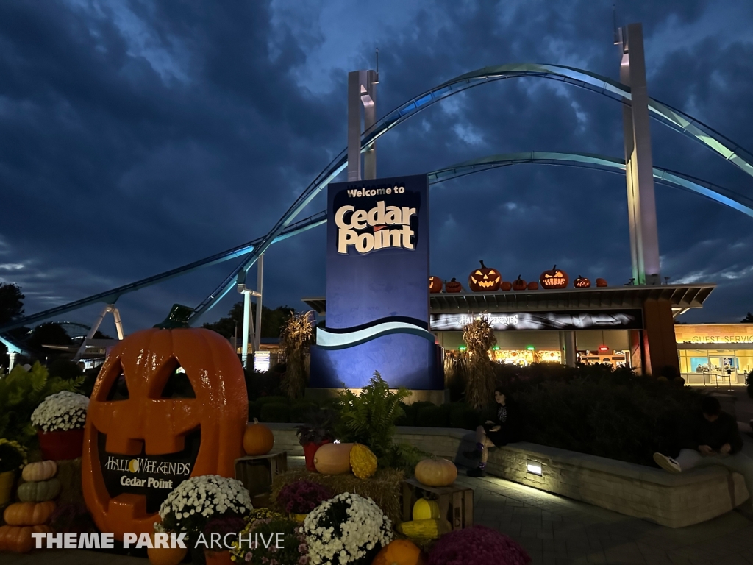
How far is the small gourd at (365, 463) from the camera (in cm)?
416.8
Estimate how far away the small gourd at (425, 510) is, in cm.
381.8
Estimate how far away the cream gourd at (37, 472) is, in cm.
456.6
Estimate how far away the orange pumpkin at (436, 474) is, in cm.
399.0
